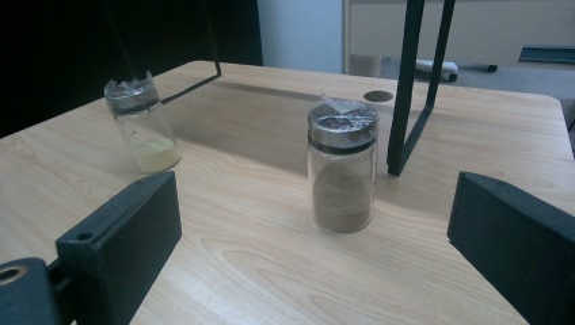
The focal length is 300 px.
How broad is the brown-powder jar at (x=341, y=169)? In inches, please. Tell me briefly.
In reality, the brown-powder jar at (x=341, y=169) is 2.4 inches wide.

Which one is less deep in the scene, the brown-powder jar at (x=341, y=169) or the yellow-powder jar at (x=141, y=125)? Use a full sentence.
Of the brown-powder jar at (x=341, y=169) and the yellow-powder jar at (x=141, y=125), nearest the camera position is the brown-powder jar.

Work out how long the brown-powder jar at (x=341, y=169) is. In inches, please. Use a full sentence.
The longest measurement of the brown-powder jar at (x=341, y=169) is around 5.0 inches.

